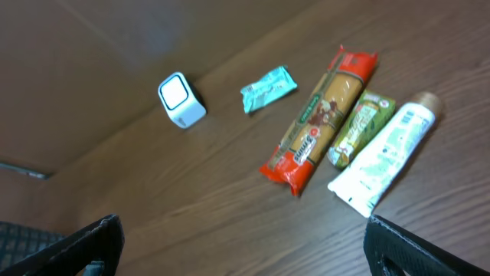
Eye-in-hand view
How far do I shift left or right to line up with the packet @ [289, 167]?
=> Right by 8.3 cm
Camera distance of the packet @ [289, 167]?
=> 45.2 cm
